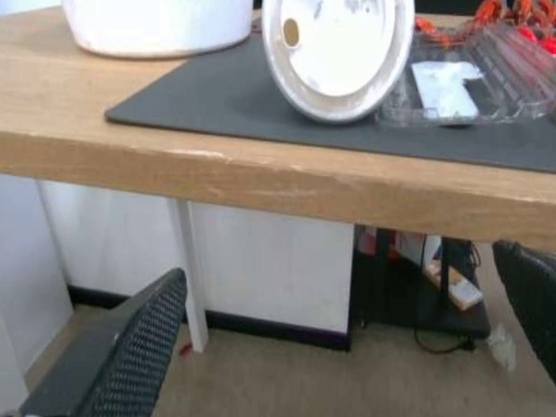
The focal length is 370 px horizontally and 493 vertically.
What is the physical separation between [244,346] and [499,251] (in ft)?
3.408

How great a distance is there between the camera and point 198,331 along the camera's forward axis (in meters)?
1.057

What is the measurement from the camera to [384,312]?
110.4 centimetres

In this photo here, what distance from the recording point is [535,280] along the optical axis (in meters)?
0.093

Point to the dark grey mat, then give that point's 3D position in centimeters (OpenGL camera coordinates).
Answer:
[216, 101], at (-4.4, 5.8, -27.9)

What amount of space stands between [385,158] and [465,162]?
0.044 m

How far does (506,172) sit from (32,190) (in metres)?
1.169

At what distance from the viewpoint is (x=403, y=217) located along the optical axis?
0.192 m

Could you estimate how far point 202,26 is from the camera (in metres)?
0.377

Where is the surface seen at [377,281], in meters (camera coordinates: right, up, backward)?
(0.327, -0.181, -1.191)

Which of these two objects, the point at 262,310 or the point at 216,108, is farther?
the point at 262,310

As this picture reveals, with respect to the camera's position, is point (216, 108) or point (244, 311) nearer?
point (216, 108)

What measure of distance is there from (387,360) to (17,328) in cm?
102.2

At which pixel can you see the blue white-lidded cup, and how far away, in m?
(337, 33), 0.215 m

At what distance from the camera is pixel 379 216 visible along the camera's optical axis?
0.195 m

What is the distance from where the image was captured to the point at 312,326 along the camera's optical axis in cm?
107.6

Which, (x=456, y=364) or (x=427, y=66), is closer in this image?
(x=427, y=66)

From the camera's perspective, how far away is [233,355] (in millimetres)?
1066

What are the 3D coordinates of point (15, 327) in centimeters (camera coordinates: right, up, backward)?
(-70.0, -24.0, -103.0)
